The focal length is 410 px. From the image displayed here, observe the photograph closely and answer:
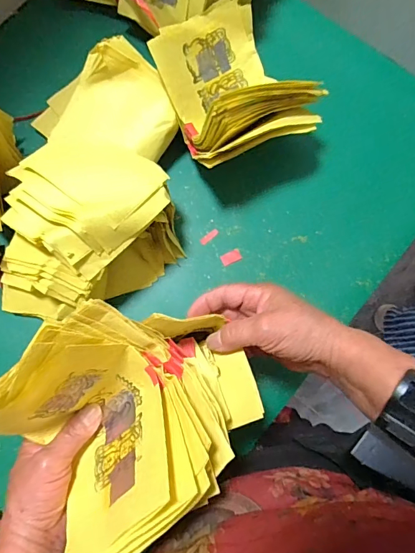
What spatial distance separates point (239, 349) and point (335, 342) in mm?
82

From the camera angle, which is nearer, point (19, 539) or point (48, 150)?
point (19, 539)

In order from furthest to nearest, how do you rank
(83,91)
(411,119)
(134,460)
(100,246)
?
1. (411,119)
2. (83,91)
3. (100,246)
4. (134,460)

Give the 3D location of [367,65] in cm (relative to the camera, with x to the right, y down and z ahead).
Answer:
(20.7, -27.4, 54.2)

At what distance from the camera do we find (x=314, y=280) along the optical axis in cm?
49.6

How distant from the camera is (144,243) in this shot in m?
0.47

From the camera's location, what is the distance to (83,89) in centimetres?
46.7

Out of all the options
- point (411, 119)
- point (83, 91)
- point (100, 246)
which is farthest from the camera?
point (411, 119)

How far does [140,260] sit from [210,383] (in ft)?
0.57

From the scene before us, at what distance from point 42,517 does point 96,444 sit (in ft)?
0.22

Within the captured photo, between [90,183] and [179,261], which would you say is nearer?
[90,183]

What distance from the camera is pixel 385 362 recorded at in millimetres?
325

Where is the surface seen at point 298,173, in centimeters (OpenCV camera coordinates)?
(11.6, -13.2, 52.9)

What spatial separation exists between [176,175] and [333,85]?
0.24m

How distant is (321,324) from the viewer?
343 mm

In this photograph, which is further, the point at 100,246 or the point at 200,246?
the point at 200,246

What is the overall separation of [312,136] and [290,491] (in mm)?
418

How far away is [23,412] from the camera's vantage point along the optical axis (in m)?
0.31

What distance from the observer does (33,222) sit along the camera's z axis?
1.319 ft

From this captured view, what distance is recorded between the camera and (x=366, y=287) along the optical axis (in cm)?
49.5

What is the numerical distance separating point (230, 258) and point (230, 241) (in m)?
0.02

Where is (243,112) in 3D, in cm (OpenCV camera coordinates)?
(3.6, -16.5, 41.6)

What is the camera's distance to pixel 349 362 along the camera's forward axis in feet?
1.09
